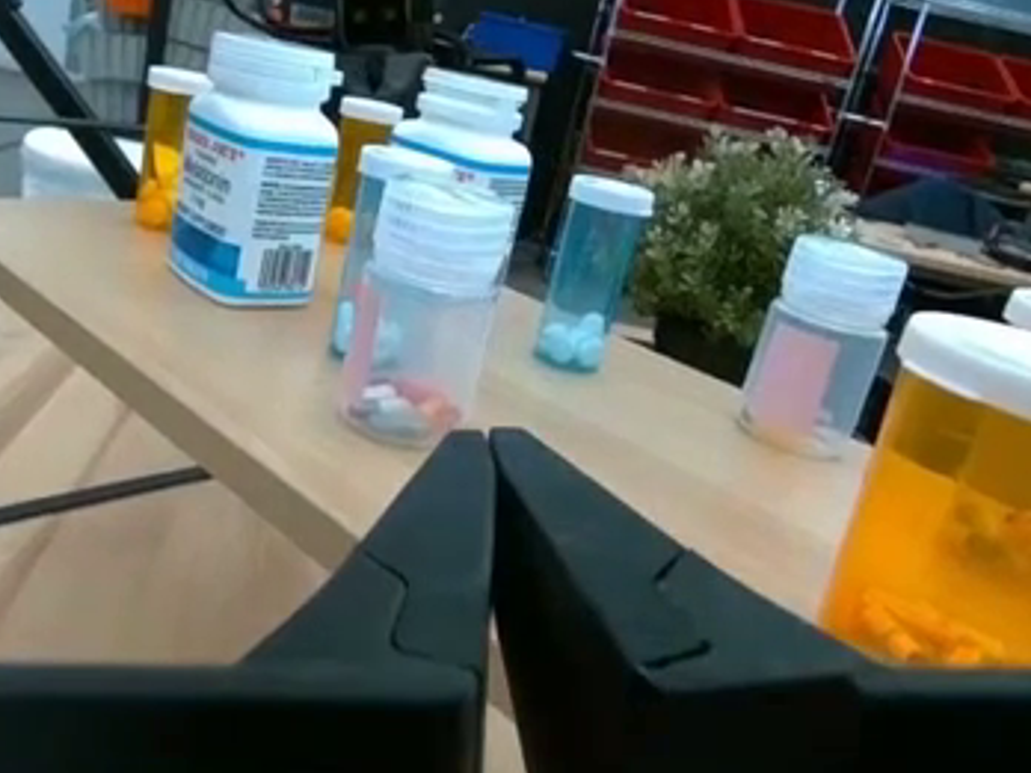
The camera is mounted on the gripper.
Confirm or deny: the bottle located at (262, 143) is wider than 0.06 feet. Yes
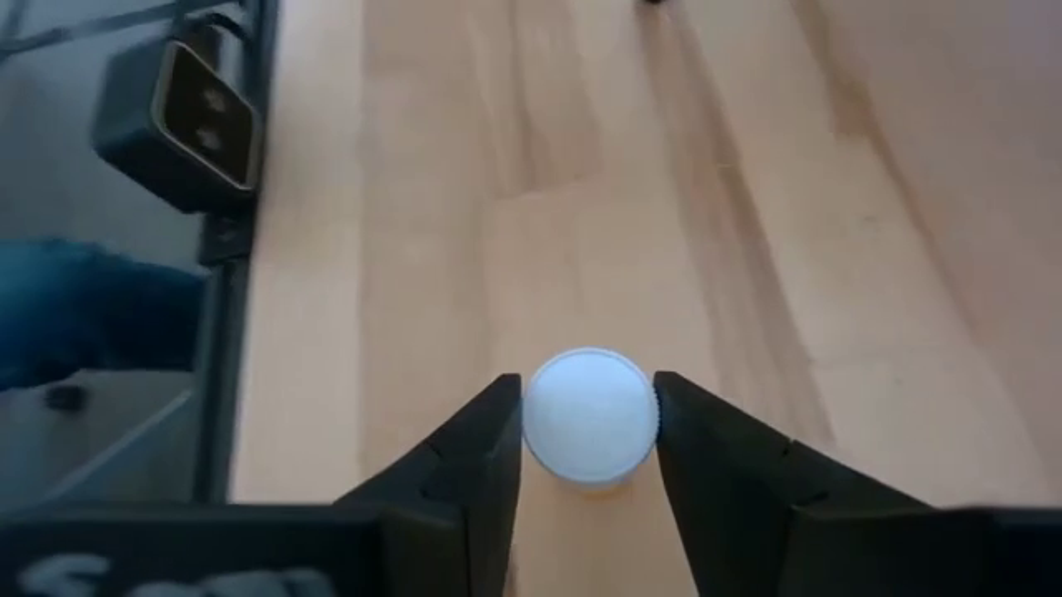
Confirm or deny: the white cap is wider than 0.16 feet. No
